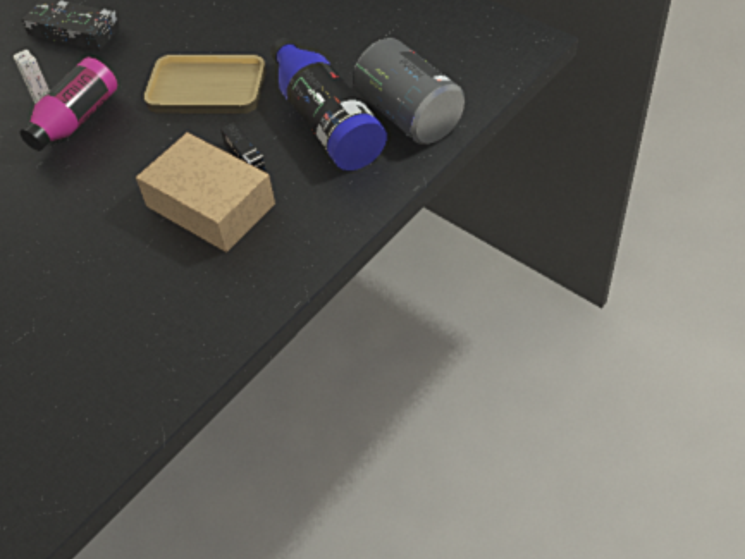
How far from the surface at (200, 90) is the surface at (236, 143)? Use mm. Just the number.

131

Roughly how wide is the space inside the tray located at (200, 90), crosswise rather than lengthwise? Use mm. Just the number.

78

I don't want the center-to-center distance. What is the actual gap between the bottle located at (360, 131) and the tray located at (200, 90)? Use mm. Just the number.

16

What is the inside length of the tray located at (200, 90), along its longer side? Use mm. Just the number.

123

